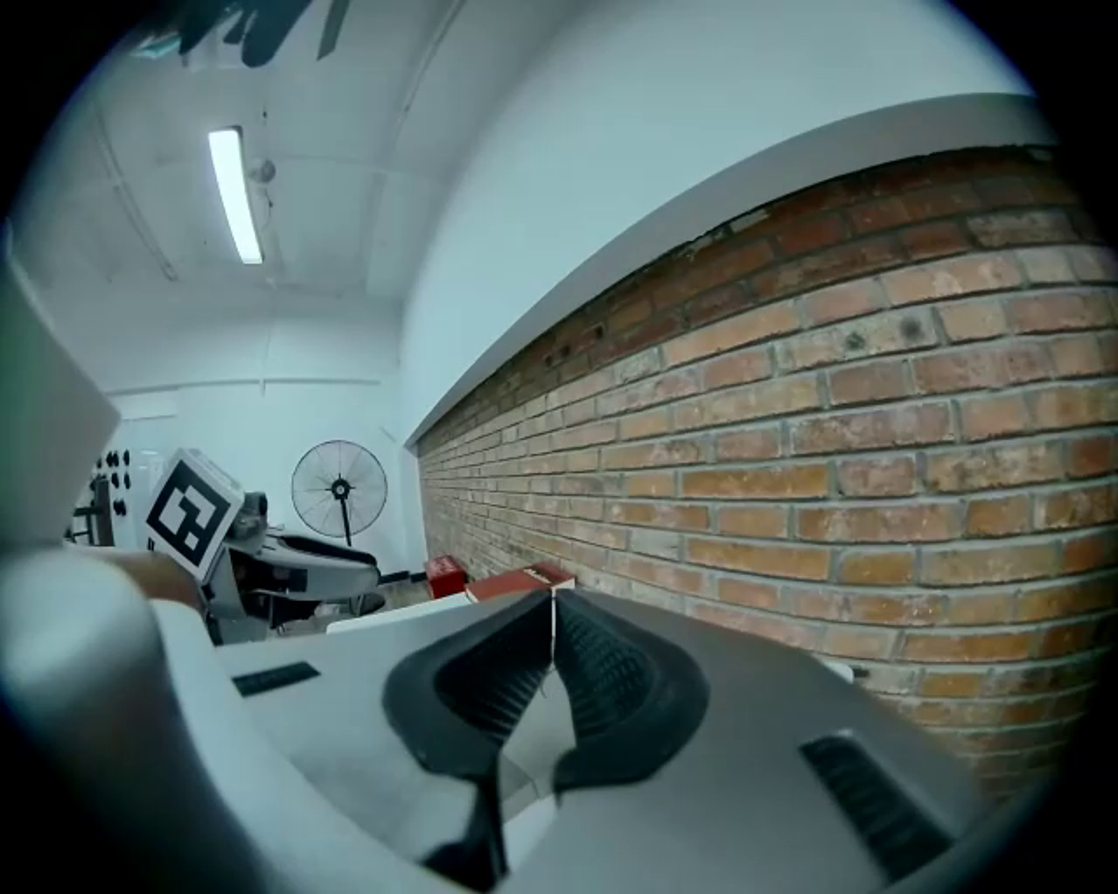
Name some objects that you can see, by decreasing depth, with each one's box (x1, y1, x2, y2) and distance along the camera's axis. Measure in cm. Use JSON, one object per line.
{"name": "black pedestal fan", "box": [292, 440, 386, 547], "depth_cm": 172.0}
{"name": "red box", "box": [424, 555, 466, 599], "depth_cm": 128.5}

